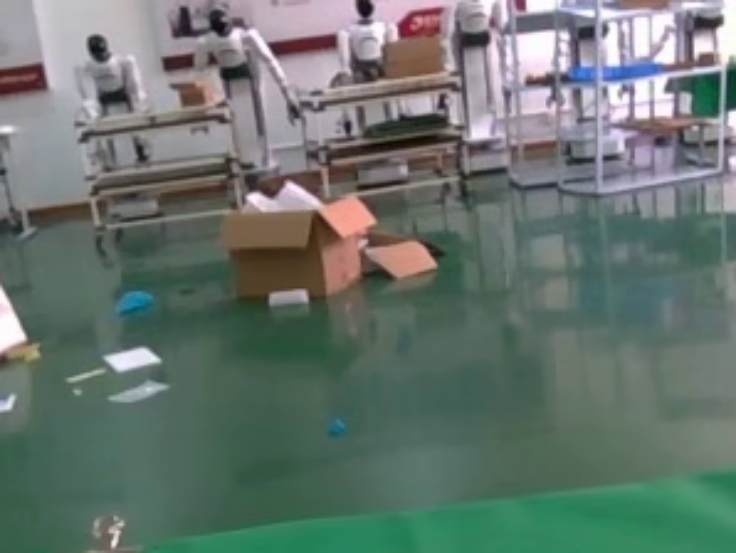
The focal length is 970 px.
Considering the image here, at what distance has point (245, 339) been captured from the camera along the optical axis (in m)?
4.151

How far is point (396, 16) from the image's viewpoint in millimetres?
7144

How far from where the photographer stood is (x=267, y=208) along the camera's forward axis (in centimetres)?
429.1

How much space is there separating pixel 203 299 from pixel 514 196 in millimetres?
2690

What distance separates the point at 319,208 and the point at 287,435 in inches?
56.62

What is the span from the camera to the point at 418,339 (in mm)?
3959

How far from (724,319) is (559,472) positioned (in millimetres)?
1544

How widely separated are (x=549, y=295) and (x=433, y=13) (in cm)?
335.3

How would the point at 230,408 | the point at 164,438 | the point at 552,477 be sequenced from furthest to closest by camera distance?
the point at 230,408, the point at 164,438, the point at 552,477

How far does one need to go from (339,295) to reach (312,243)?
51.1 cm

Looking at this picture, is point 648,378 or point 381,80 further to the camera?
point 381,80

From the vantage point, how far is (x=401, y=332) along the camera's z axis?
160.88 inches

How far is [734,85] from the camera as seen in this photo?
620.5cm

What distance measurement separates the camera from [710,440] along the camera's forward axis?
284.8 cm

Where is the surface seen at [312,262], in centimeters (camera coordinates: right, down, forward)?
(-24.5, -5.4, 424.8)

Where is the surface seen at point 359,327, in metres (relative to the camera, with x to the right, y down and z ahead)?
(-0.040, 0.224, 4.209)

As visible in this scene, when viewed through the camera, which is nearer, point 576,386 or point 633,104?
point 576,386

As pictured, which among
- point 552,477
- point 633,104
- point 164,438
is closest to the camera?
point 552,477

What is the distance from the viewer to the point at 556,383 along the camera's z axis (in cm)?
337.9

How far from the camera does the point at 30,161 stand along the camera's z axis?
693.9 cm

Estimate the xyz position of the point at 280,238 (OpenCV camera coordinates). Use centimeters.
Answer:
(-38.5, -16.2, 425.4)

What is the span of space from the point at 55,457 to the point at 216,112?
3.818 metres

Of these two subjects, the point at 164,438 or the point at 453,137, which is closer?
the point at 164,438
